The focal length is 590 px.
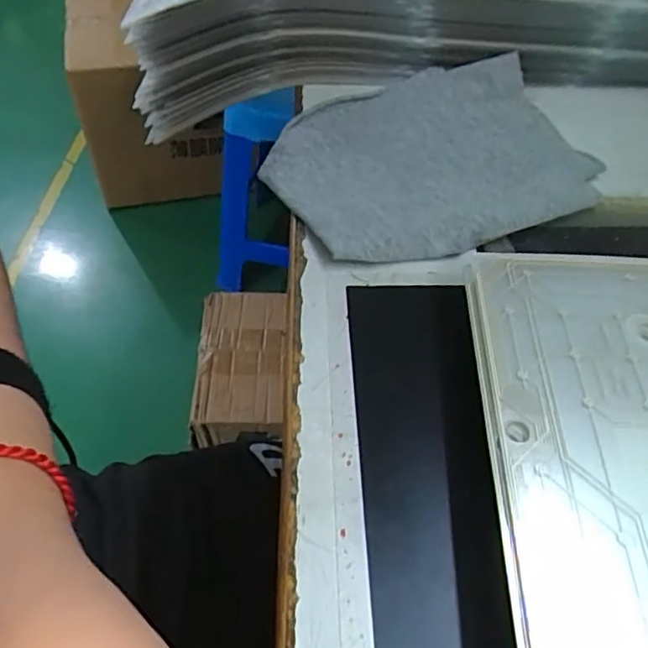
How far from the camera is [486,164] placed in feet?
1.00

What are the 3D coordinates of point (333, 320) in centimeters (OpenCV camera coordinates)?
(0.4, -0.2, 24.1)

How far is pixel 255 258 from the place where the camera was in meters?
1.30

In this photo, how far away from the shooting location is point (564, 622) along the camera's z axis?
14.4cm

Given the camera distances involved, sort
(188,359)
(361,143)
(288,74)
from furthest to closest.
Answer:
(188,359)
(288,74)
(361,143)

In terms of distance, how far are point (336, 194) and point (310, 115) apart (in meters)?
0.07

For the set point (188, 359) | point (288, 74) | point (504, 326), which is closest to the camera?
point (504, 326)

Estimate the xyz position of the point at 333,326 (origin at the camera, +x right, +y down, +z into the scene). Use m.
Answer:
(0.004, 0.001, 0.239)

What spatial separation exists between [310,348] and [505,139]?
0.18m

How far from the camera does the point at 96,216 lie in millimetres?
1554

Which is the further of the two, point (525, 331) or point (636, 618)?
point (525, 331)

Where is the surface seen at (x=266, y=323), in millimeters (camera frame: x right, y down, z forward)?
(-105, -1, 1080)

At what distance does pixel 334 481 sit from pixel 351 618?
42 mm

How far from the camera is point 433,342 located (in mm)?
246

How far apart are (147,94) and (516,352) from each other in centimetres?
28.9

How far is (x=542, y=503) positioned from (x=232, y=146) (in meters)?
1.06

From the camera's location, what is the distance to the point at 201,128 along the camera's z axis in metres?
1.37

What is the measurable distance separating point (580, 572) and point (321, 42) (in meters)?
0.31

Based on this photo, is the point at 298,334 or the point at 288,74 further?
the point at 288,74

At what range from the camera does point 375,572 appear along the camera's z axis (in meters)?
0.18

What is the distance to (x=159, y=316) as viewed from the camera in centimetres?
136.3

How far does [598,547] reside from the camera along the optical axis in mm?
158

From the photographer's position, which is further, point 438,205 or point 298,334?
point 438,205
